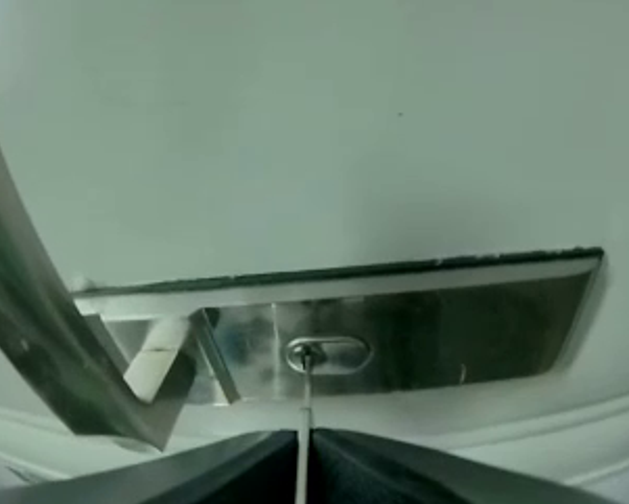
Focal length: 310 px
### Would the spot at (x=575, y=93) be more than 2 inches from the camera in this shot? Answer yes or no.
yes

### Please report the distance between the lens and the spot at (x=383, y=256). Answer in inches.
Close to 4.5 inches.

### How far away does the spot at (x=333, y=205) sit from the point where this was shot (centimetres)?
10.8 centimetres.

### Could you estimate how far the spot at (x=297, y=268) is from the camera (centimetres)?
Estimated at 11.9 centimetres.

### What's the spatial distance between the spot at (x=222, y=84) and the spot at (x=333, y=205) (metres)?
approx 0.053 metres

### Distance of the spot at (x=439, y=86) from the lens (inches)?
3.5 inches.

